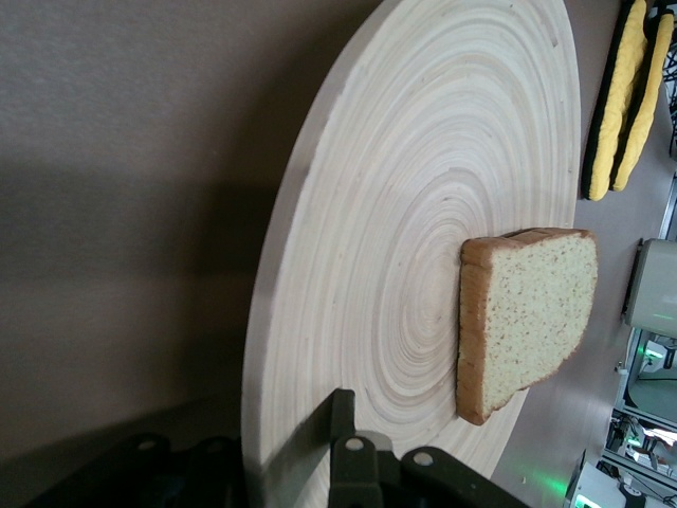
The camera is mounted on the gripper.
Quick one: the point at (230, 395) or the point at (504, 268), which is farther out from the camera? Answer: the point at (504, 268)
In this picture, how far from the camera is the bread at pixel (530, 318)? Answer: 26.2 centimetres
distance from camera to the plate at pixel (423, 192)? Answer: 18.2 centimetres
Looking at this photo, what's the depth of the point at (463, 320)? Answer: 24.0 centimetres
